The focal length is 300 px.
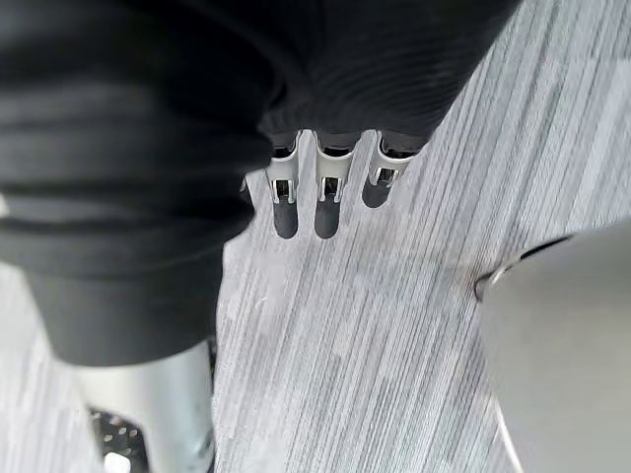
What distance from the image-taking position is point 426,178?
1.798 feet

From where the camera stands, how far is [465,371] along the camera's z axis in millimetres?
504

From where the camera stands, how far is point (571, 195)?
451 millimetres

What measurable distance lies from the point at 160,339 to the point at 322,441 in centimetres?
68.8

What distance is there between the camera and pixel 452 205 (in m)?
0.53

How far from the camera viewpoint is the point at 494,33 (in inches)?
2.54

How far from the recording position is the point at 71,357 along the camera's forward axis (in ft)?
0.16

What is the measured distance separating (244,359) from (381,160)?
27.28 inches

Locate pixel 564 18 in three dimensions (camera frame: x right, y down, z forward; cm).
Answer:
(41.1, -36.6, 46.2)

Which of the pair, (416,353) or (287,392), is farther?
(287,392)

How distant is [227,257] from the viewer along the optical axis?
0.77m

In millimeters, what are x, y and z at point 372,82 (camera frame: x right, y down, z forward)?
(16, -40, 71)

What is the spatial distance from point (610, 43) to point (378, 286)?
0.52 meters

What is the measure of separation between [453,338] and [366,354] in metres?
0.16

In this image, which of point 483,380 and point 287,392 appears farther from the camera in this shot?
point 287,392

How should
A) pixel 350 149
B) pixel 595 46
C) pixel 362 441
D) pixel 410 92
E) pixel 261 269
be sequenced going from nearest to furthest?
pixel 410 92, pixel 350 149, pixel 595 46, pixel 362 441, pixel 261 269

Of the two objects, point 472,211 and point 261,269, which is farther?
point 261,269

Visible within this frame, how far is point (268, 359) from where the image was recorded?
0.69 meters

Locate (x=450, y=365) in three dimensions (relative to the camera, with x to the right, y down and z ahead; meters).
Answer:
(0.247, 0.204, 0.516)

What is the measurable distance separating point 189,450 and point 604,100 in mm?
656

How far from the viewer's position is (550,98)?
46.8cm

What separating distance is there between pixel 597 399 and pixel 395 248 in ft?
1.48

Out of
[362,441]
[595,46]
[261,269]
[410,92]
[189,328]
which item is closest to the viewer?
[189,328]
